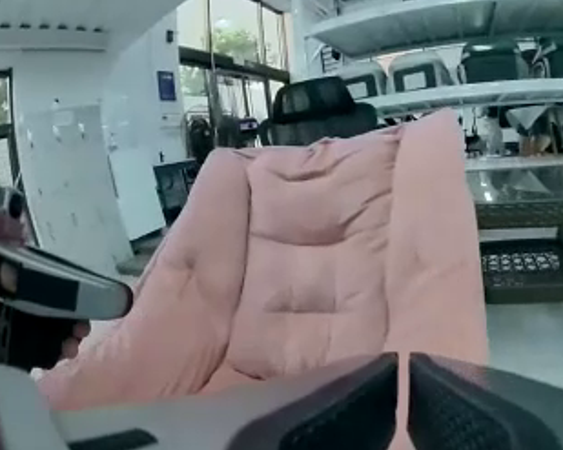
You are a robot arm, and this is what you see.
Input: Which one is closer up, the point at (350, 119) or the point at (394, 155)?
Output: The point at (394, 155).
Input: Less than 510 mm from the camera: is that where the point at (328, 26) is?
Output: No.
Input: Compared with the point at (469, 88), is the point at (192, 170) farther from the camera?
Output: Yes.
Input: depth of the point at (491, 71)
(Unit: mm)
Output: 895 mm.
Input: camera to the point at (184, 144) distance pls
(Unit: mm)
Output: 4624 mm.
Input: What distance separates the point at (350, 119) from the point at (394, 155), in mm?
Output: 714 mm.
